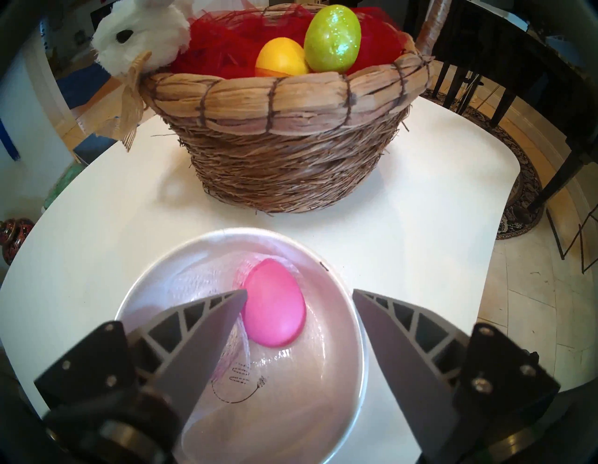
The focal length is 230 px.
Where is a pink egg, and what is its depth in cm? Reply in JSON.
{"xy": [275, 308], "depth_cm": 12.3}
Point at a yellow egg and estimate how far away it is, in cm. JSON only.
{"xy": [280, 58], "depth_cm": 13.2}
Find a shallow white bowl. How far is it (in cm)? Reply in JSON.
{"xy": [336, 405], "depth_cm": 10.1}
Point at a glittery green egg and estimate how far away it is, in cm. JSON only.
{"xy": [334, 35], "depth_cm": 11.5}
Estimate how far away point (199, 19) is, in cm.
15.7
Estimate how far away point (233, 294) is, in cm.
11.0
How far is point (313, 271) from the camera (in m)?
0.14
